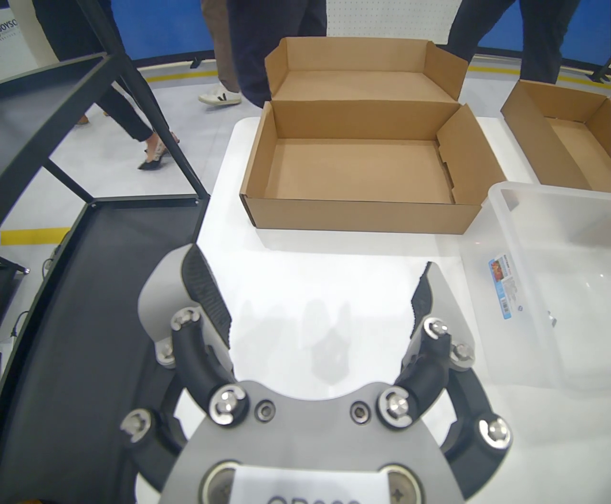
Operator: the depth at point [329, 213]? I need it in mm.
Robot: 281 millimetres
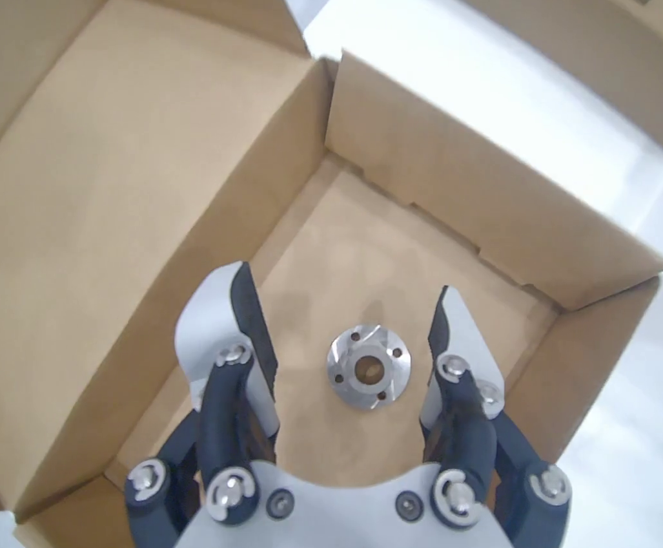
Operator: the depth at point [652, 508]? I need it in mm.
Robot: 187 millimetres
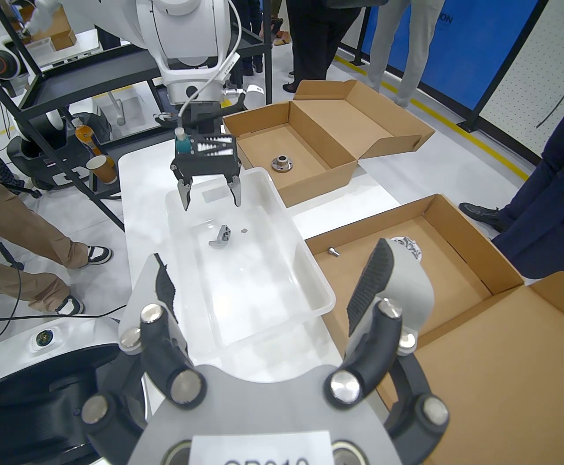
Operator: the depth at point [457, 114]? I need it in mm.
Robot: 1827 millimetres
